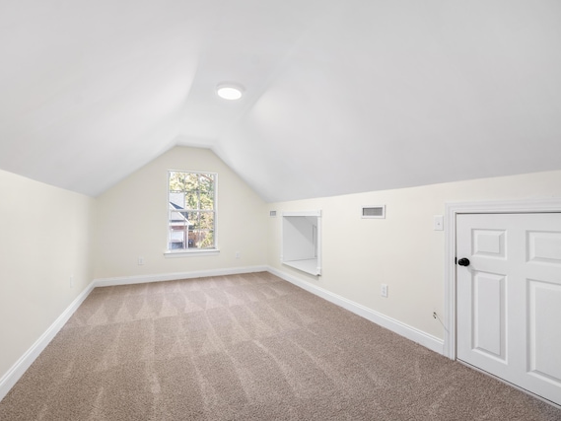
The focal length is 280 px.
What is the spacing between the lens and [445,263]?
2268mm

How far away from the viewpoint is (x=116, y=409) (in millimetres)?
1659

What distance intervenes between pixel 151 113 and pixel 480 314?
320cm

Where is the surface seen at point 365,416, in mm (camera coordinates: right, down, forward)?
(489, 1183, 1585)

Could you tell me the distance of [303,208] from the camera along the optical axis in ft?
14.2

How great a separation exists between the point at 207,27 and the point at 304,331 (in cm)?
261

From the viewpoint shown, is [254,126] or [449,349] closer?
[449,349]

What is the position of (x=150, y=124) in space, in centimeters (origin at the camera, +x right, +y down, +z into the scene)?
(-132, -87, 282)

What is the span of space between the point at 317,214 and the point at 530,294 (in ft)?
8.08

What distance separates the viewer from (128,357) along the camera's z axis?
2.27 metres

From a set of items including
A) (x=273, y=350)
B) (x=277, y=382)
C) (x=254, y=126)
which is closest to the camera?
(x=277, y=382)

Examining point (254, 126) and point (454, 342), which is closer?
point (454, 342)

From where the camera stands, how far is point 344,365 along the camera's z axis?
2.11 m

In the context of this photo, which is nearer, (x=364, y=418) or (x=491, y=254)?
(x=364, y=418)

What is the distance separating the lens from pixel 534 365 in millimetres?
1767

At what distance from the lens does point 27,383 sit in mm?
1906

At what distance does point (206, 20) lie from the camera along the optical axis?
5.14 ft

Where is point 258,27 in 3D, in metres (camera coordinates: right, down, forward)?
(-0.14, -1.16, 1.74)

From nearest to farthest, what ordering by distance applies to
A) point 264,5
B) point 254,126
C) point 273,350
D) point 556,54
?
point 556,54 < point 264,5 < point 273,350 < point 254,126

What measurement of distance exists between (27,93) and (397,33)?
6.10ft

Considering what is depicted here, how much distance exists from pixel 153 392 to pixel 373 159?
2492 millimetres

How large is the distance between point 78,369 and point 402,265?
9.27 ft

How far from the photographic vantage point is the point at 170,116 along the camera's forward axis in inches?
118
